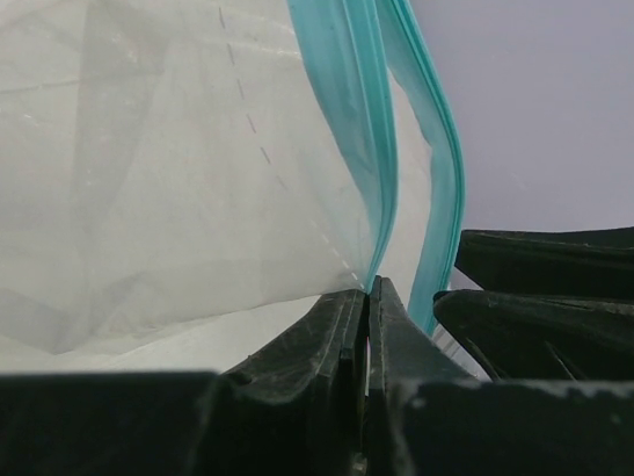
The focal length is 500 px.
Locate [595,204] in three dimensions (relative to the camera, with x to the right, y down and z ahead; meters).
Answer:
(0.396, -0.047, 0.669)

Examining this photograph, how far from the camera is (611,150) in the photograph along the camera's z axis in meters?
0.636

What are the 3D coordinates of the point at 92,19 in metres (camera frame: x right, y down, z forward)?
(-0.149, -0.147, 0.355)

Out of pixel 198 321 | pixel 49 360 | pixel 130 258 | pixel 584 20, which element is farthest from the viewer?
pixel 584 20

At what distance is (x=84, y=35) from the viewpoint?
350 millimetres

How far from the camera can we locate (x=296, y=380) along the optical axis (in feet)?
0.243

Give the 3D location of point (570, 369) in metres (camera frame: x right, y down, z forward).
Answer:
(0.083, 0.043, 0.155)

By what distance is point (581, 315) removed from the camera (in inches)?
5.87

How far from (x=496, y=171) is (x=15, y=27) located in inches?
24.07

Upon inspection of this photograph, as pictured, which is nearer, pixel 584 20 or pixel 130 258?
pixel 130 258

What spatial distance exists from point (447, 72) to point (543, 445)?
766mm

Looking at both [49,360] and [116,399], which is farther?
[49,360]

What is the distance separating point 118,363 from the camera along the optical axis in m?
0.350

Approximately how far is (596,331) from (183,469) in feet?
0.481

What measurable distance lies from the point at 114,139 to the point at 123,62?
5.7 centimetres

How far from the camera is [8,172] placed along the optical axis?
0.311 m

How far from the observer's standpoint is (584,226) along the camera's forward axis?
68.6 centimetres

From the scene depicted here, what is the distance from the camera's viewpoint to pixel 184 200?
0.383 meters

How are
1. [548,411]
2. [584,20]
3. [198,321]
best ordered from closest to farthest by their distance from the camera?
[548,411] → [198,321] → [584,20]

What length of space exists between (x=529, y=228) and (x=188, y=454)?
0.774 metres

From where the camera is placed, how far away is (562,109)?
0.655 m

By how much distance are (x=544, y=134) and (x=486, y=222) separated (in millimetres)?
162

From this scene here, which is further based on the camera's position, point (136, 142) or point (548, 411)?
point (136, 142)
